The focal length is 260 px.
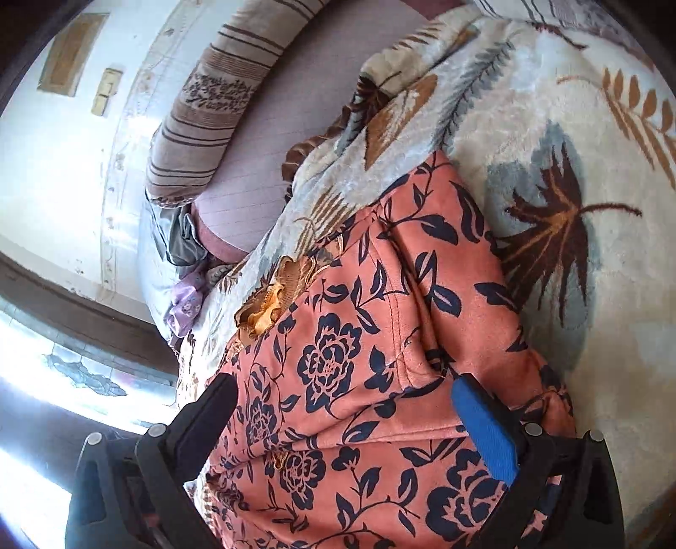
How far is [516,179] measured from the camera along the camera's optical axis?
4.90 inches

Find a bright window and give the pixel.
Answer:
[63, 338]

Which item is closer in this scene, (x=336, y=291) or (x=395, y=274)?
(x=395, y=274)

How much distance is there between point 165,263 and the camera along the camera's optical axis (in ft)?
1.954

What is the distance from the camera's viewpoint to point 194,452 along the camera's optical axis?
65 mm

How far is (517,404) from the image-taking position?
8.5cm

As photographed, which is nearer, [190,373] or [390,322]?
[390,322]

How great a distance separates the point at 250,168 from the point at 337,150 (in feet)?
0.608

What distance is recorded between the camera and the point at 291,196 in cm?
46.0

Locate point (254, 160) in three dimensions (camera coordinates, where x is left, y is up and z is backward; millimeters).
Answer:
(162, 254, -412)

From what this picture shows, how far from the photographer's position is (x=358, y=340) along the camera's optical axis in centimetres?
16.5

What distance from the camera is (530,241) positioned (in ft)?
0.372

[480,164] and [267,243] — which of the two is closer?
[480,164]

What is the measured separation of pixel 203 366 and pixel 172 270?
0.275 meters

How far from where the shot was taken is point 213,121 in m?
0.312

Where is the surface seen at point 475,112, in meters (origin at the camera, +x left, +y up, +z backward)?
(-0.116, 0.161, -0.161)

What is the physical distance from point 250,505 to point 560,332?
1.087 feet

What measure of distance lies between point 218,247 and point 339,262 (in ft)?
1.569
